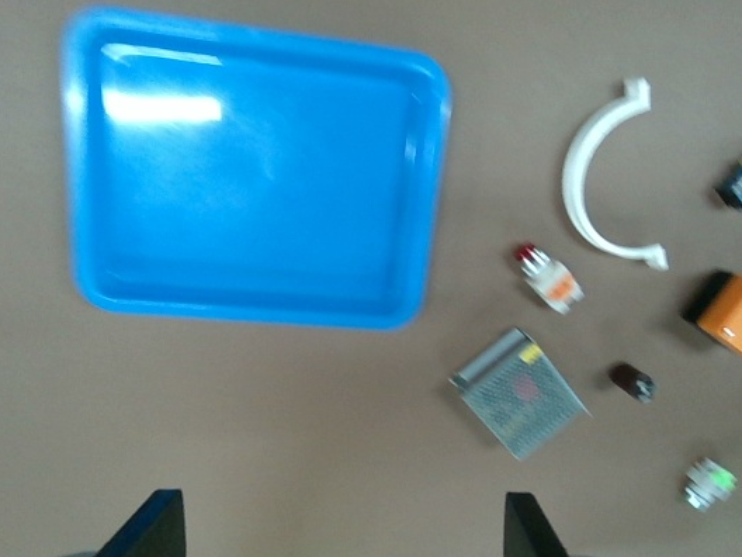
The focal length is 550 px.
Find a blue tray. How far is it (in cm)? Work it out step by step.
Location: (253, 169)
Edge pixels: (67, 154), (436, 195)
Size in pixels = sqrt((436 - 67)**2 + (195 - 154)**2) = 371 px
True size ~ 33.7 cm
Distance = focal length * true size / size in pixels = 550 * 33.7 / 371 = 50.0 cm
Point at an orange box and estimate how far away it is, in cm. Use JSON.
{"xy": [737, 310], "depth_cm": 58.0}
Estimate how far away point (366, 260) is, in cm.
57.0
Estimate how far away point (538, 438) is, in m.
0.62
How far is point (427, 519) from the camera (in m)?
0.68
